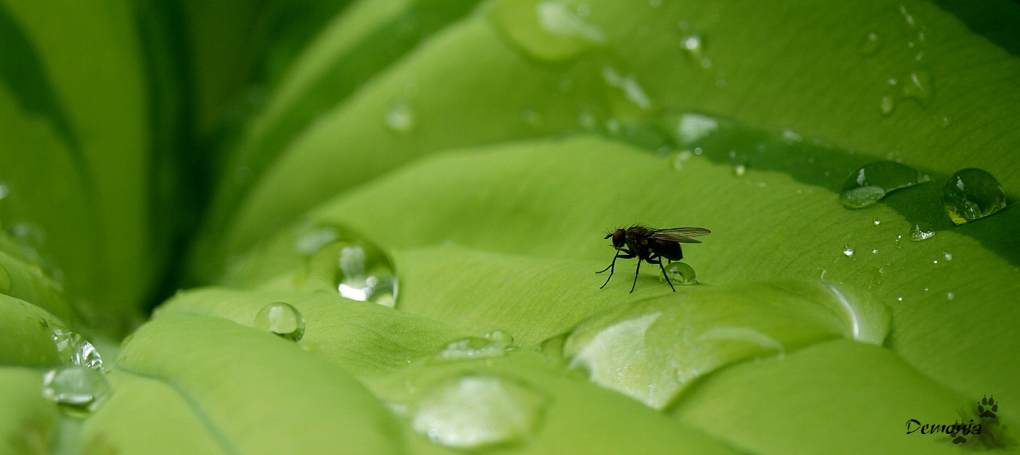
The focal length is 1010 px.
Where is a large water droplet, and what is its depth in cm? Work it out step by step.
Pixel: (712, 335)
Edge pixels: (565, 359), (884, 307)
Apparent size = sqrt((884 - 565)^2 + (359 - 307)^2) = 323 px
True size ≈ 1.6 cm
Depth = focal length * true size / apparent size = 1010 * 1.6 / 323 = 5.0 cm
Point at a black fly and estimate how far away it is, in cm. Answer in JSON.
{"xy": [651, 247], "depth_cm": 6.0}
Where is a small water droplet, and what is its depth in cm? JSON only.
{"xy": [478, 412], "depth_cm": 4.4}
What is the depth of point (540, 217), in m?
0.069
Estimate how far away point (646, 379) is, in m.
0.047
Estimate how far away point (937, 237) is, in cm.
5.2
